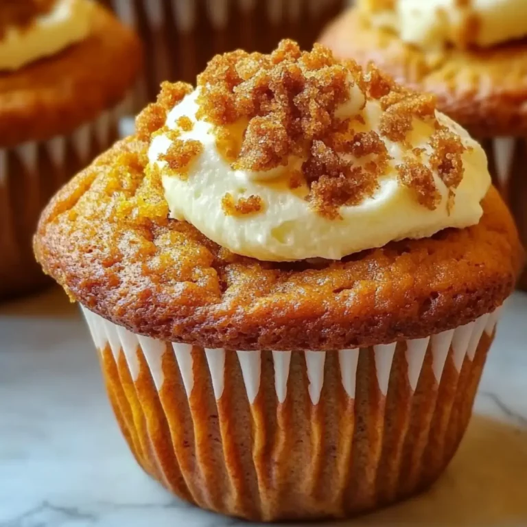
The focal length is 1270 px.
**Question:** Need depth of the white frosting swirl at (291, 206) from the camera.
**Answer:** 20.6 cm.

**Question:** How far away from the viewer does the fluted paper wrapper at (292, 418) sit?
**Answer:** 21.6 cm.

**Question:** How much distance separates the camera from the cupcake at (288, 284)?
**Answer:** 20.6 cm.

**Question:** What's the distance to the white paper liner at (281, 362) from the camera position?
**Answer:** 20.8 cm.

**Question:** How far do you reckon the cupcake at (288, 284) is from the fluted paper wrapper at (292, 418)?
**Answer:** 2.5 cm.

